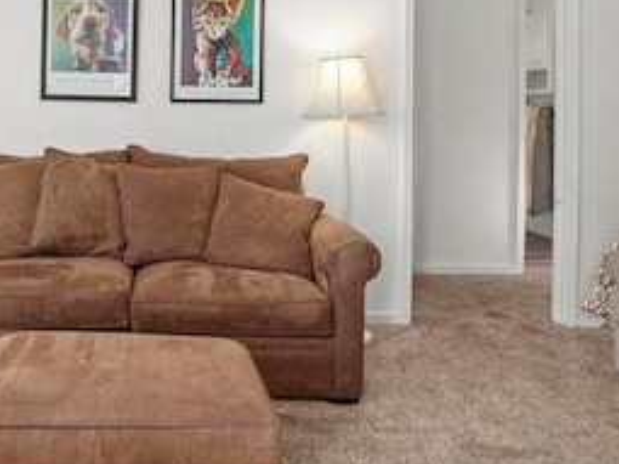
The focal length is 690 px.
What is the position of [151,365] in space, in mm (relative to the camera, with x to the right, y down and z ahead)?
(-458, 378, 2001)

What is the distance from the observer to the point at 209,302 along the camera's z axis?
284cm

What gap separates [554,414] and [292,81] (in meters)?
1.92

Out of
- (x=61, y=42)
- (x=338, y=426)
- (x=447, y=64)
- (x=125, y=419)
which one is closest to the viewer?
(x=125, y=419)

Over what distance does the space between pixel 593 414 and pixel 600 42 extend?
2042 millimetres

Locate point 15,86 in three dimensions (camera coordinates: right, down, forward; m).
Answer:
(-1.60, -0.78, 3.48)

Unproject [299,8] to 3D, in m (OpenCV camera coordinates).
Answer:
(-0.06, -1.23, 3.76)

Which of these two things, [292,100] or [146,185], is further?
[292,100]

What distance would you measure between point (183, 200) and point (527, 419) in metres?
1.59

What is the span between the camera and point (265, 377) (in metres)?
2.92

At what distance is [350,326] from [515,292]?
2277mm

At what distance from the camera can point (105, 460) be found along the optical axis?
1699mm

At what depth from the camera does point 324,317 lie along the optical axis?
9.63ft

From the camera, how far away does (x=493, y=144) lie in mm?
5379

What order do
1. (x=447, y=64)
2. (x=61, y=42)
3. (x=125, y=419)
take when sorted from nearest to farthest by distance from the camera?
(x=125, y=419), (x=61, y=42), (x=447, y=64)

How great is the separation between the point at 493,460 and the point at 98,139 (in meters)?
2.33

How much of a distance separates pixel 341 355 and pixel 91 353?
1.19m

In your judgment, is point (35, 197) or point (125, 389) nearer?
point (125, 389)

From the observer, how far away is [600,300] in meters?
3.72

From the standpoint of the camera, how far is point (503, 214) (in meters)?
5.44

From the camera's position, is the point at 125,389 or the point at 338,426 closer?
the point at 125,389

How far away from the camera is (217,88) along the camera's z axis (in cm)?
372

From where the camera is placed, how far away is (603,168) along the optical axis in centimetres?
425
